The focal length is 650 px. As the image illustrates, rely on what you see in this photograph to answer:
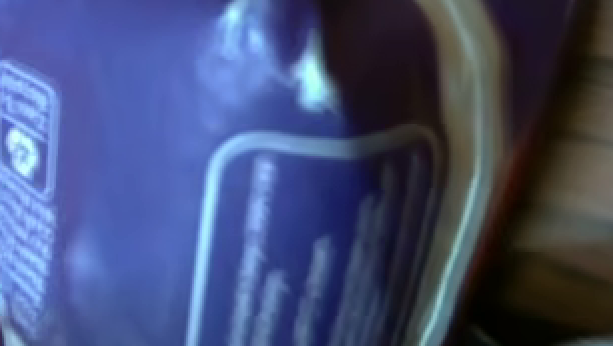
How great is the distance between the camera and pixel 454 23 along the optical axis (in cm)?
6.6

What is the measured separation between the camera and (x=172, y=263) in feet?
0.22

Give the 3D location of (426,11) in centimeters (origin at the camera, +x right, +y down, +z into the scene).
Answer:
(1.1, -1.6, 6.4)

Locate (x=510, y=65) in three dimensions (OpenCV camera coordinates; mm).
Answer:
(21, -12, 72)

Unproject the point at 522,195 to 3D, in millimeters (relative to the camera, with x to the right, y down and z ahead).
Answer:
(28, 3, 93)

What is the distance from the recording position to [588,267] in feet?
0.30

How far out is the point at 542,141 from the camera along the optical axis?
0.291ft

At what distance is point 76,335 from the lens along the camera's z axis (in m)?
0.07

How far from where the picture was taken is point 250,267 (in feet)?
0.21

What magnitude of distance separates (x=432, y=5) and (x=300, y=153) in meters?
0.02

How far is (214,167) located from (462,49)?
2.7 cm

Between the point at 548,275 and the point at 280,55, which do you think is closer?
the point at 280,55

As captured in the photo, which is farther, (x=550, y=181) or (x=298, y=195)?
(x=550, y=181)

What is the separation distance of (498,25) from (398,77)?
0.02 meters

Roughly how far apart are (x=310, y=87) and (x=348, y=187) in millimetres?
10

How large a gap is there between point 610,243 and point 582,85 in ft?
0.07

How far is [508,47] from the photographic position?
7.2cm

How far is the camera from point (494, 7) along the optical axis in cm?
7.0

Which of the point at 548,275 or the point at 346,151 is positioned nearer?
the point at 346,151

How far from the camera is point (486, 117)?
72mm
